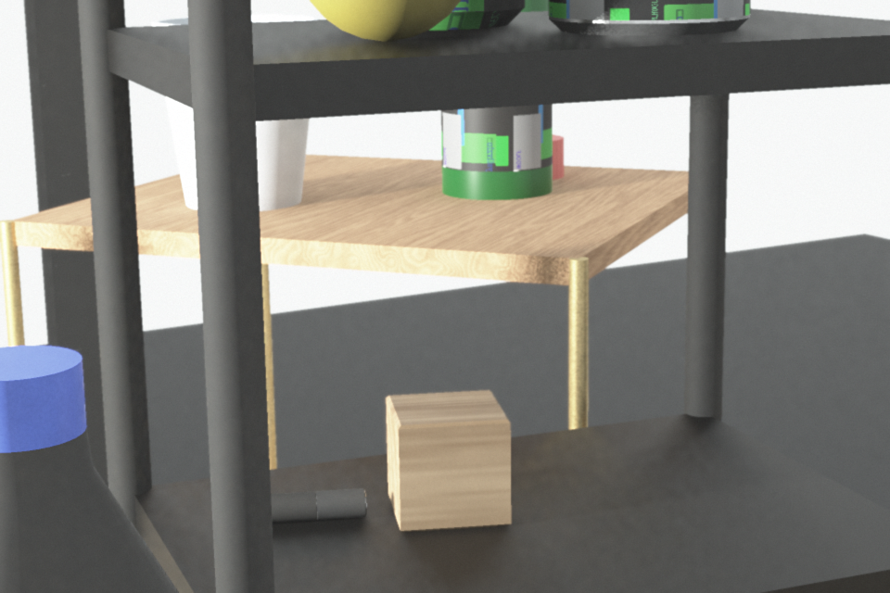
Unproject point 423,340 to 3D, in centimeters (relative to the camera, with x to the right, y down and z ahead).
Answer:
(-6.8, 13.7, 514.7)

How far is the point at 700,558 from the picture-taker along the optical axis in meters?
0.563

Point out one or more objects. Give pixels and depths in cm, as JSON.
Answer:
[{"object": "block", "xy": [449, 460], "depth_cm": 58.6}]

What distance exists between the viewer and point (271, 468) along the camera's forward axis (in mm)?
1106

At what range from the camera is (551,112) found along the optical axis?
34.61 inches

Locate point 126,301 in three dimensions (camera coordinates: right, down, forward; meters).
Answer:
(-0.119, 0.002, 0.618)

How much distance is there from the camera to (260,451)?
1.490 feet

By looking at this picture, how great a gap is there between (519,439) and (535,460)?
0.094ft

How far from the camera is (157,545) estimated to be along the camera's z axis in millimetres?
598

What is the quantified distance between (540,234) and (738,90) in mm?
284

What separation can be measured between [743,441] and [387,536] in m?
0.177

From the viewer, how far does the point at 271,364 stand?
3.582 ft

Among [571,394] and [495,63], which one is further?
[571,394]

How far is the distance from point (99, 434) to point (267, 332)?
1.020 meters

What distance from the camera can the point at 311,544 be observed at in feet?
1.907

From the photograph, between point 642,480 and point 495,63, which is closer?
point 495,63

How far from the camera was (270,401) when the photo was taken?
3.596 ft

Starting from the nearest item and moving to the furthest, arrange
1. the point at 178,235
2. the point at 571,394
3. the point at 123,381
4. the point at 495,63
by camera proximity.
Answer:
the point at 495,63
the point at 123,381
the point at 571,394
the point at 178,235
